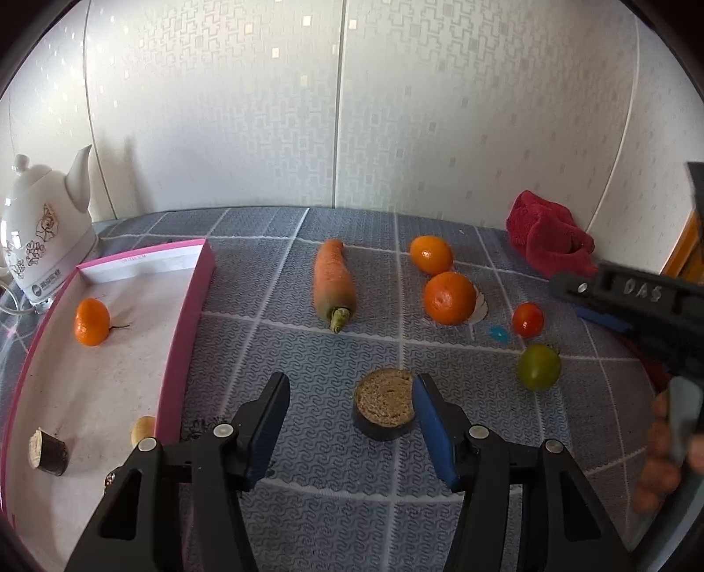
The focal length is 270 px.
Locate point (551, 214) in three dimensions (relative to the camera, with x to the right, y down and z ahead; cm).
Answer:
(20.8, -9.4, 20.9)

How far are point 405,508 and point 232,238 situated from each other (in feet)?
0.922

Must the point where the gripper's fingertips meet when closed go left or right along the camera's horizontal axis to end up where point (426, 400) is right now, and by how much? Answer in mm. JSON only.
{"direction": "right", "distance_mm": 27}

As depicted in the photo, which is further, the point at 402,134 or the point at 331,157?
the point at 331,157

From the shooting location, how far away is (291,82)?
0.682 feet

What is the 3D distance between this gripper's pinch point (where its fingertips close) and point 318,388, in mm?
37

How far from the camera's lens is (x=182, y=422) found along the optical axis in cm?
13.2

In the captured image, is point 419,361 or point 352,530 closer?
point 352,530

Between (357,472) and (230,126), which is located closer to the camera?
(357,472)

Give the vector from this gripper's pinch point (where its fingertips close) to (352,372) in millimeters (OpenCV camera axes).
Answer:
(2, 6, 37)

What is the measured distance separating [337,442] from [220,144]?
1.093 ft

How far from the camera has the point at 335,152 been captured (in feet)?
0.896

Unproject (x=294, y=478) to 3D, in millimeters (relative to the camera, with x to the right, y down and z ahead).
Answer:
(-29, 90, 120)

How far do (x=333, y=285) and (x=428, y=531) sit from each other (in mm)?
162

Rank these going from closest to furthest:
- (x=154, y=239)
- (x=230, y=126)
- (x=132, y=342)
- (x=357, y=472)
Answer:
(x=357, y=472) < (x=132, y=342) < (x=230, y=126) < (x=154, y=239)

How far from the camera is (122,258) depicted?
0.197 metres

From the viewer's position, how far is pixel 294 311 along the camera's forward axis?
7.83 inches

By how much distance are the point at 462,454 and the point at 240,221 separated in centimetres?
30.8

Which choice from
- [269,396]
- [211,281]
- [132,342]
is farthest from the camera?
[211,281]

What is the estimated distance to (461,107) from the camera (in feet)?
0.701

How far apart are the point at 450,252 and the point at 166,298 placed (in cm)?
25.2

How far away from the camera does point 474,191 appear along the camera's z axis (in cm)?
28.7

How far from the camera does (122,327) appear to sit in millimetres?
172

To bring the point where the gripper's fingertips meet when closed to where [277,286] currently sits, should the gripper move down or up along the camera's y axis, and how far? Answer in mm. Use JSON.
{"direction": "up", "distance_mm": 51}

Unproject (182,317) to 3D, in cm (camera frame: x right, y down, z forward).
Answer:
(-10.9, 0.7, 15.2)

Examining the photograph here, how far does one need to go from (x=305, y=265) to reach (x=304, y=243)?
0.111 ft

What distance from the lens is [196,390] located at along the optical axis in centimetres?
14.8
